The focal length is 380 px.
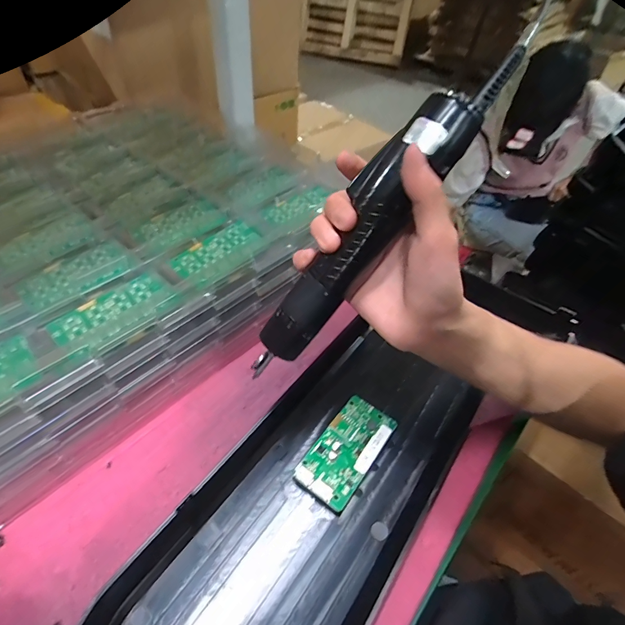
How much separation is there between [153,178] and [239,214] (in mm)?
137

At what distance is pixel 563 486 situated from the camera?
586 mm

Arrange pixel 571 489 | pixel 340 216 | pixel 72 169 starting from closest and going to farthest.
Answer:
pixel 340 216 < pixel 72 169 < pixel 571 489

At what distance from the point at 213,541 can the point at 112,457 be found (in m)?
0.111

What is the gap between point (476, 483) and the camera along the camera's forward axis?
0.326 metres

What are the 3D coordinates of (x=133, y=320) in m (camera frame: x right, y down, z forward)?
(-0.150, 0.007, 0.320)

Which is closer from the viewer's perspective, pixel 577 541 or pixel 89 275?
pixel 89 275

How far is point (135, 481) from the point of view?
30.8 centimetres

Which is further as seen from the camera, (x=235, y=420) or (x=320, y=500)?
(x=235, y=420)

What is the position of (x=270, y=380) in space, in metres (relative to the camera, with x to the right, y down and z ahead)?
(-0.042, 0.067, 0.381)

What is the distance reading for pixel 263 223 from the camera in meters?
0.417

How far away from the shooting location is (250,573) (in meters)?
0.271

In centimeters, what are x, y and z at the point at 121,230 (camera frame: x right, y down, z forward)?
(-19.7, -8.5, 39.6)

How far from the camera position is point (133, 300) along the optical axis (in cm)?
33.1

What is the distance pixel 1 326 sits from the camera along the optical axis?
30.5cm

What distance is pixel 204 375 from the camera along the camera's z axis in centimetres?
36.5

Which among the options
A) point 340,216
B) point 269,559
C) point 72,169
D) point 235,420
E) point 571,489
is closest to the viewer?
point 340,216

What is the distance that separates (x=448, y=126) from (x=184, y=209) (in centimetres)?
30.5

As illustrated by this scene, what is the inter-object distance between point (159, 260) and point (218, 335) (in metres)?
0.093

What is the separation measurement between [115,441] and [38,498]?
62mm

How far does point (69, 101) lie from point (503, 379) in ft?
5.098

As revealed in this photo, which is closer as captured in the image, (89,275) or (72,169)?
(89,275)

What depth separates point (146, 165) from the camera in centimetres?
48.9
